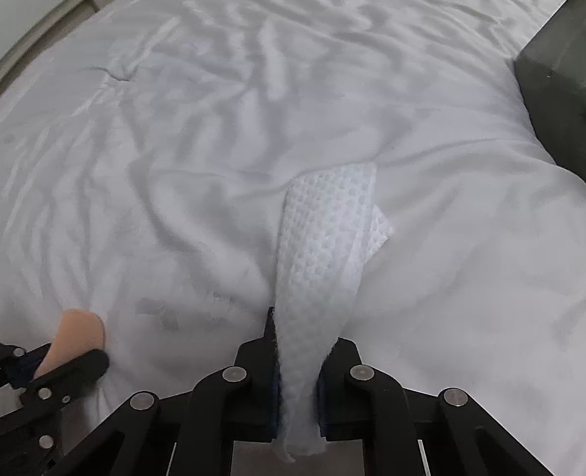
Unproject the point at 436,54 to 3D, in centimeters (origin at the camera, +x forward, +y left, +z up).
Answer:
(15.6, -9.0, 11.5)

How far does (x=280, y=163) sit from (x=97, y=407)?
139 millimetres

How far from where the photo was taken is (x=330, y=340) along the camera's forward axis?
3.09 inches

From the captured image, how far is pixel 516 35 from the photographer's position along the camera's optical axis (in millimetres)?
160

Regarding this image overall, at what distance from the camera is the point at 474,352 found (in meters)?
0.087

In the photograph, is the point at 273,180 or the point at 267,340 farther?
the point at 273,180

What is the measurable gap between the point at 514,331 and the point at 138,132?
0.706ft

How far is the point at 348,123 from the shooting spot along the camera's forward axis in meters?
0.139

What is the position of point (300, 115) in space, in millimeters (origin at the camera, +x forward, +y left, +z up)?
(147, -4, 61)

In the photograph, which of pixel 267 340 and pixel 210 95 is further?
pixel 210 95

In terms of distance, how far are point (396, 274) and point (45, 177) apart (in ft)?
0.782

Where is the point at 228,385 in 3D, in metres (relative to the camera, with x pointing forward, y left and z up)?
(0.072, 0.016, -0.038)

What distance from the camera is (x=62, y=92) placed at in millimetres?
239

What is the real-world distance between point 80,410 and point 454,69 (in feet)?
0.885

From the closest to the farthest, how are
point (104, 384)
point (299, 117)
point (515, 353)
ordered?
point (515, 353) < point (104, 384) < point (299, 117)

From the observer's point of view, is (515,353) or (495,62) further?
(495,62)

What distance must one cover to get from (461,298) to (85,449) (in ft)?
0.383

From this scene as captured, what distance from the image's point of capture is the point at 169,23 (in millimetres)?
248

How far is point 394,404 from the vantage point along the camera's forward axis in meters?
0.061

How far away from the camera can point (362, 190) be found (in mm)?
88

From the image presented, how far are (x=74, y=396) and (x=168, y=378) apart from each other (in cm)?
5.7

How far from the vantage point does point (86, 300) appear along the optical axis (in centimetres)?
12.5

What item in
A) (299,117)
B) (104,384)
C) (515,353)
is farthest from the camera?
(299,117)
